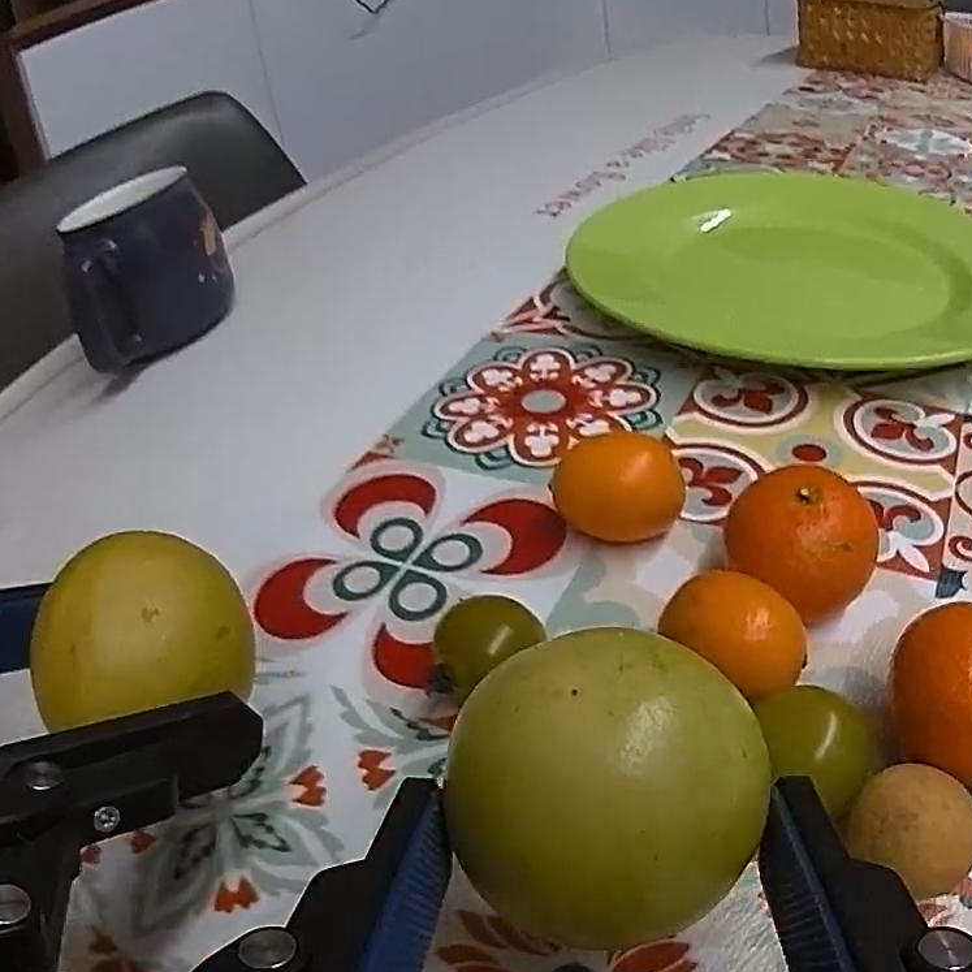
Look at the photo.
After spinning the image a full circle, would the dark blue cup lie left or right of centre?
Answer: left
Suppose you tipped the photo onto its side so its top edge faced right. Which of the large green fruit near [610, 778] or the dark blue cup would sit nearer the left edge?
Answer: the large green fruit
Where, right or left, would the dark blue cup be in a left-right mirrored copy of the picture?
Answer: right
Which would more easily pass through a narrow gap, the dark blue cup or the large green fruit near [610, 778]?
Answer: the large green fruit
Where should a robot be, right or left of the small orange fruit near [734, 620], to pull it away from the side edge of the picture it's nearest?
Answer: left
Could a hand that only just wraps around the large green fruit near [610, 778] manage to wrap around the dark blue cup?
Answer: no
